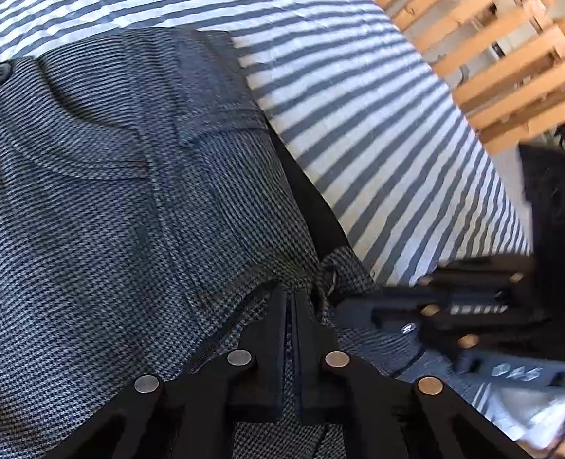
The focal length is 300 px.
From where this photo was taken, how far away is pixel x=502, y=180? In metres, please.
Pixel x=502, y=180 has a depth from the camera of 0.389 m.
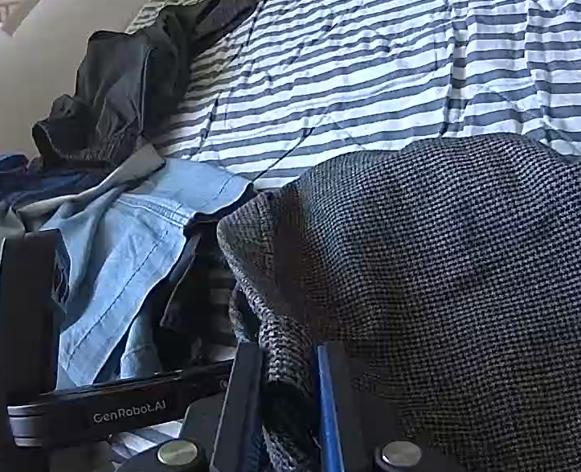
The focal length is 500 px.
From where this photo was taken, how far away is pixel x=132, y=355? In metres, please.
Pixel x=132, y=355 has a depth from the camera of 0.328 m.
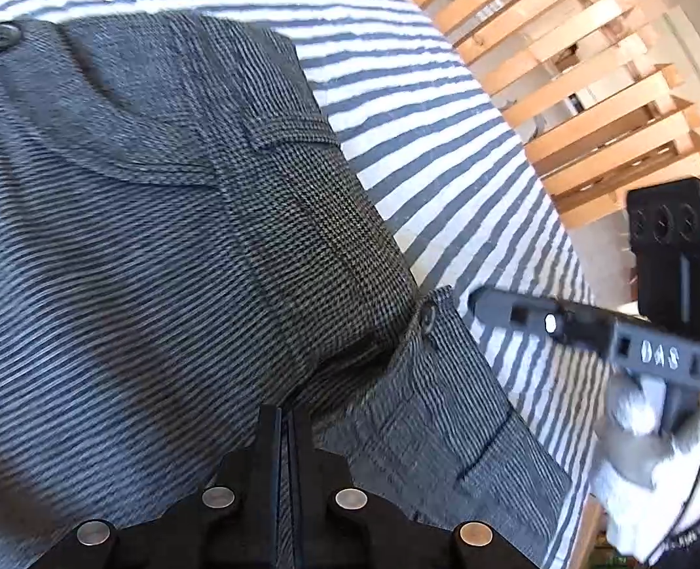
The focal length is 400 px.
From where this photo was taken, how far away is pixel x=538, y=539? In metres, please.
Pixel x=538, y=539 has a depth from the camera of 0.251 m.
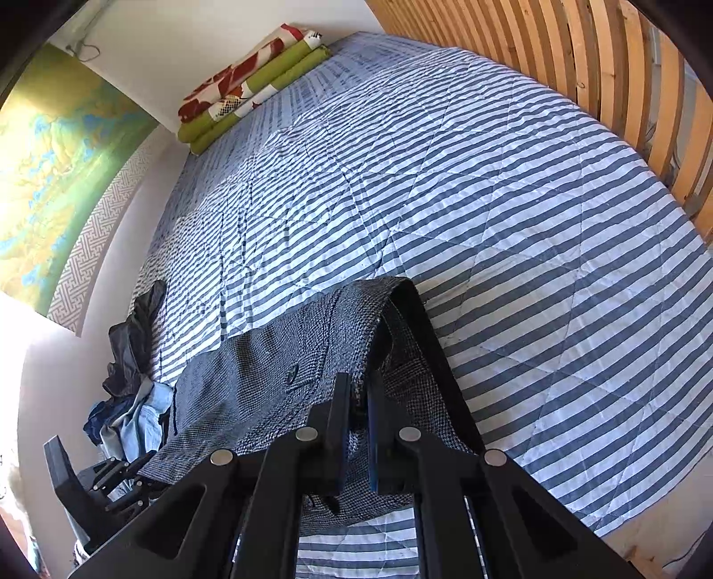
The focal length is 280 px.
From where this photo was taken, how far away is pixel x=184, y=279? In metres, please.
Pixel x=184, y=279 has a depth from the camera of 0.566 m.
